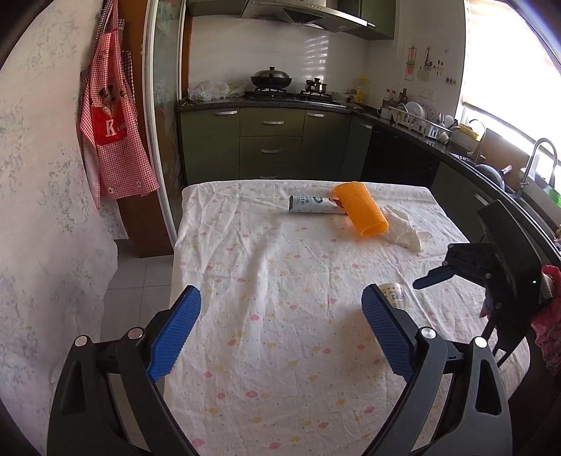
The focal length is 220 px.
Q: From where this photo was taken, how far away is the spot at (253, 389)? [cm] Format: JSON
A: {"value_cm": 16.3}
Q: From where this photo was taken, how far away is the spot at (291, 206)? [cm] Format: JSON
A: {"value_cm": 37.3}
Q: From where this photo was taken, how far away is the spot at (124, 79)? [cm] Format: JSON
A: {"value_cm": 51.1}
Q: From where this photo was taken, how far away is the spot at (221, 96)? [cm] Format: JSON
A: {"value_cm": 138.0}
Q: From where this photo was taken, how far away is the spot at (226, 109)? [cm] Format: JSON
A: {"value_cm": 122.0}
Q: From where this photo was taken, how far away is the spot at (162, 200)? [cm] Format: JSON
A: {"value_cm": 87.8}
